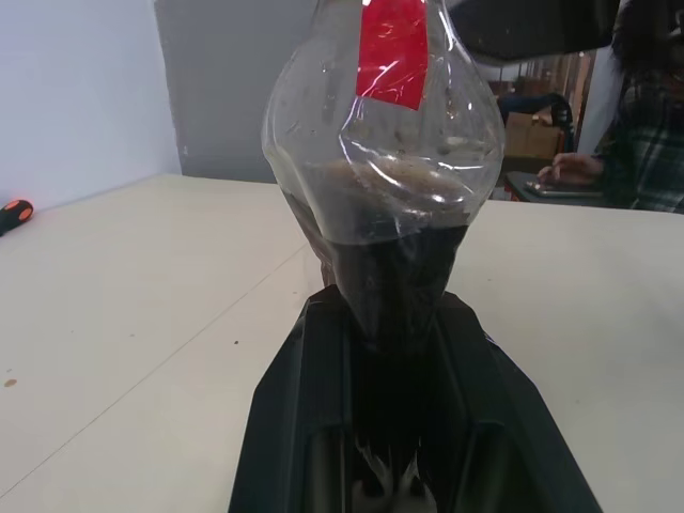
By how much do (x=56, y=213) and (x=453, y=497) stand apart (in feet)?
2.126

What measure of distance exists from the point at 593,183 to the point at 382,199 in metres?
1.112

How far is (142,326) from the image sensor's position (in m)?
0.304

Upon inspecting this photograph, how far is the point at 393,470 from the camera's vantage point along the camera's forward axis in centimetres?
7.4

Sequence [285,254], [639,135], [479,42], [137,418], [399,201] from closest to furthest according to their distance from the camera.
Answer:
[399,201] → [479,42] → [137,418] → [285,254] → [639,135]

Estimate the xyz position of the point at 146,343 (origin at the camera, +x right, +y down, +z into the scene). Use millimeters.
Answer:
(-131, 56, 284)

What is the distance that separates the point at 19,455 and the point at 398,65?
245mm

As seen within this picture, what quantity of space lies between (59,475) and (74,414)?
0.133 feet

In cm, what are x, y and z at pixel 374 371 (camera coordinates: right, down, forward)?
(0.5, 1.8, 6.9)

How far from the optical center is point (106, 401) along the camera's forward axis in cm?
23.4

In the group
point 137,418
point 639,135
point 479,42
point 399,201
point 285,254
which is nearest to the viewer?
point 399,201

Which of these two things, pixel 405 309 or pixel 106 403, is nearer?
pixel 405 309

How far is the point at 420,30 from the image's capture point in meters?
0.065

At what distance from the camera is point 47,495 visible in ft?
0.596

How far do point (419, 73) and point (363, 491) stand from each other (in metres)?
0.072

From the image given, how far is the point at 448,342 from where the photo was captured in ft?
0.221

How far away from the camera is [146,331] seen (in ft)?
0.973

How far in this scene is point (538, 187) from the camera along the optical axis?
38.74 inches

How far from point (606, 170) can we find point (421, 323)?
3.574 feet

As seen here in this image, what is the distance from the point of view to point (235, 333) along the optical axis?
29.3 centimetres

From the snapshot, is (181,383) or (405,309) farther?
(181,383)

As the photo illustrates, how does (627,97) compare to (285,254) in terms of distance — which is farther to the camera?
(627,97)

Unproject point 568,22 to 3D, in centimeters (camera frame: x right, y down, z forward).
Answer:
(6.9, -7.3, 12.6)
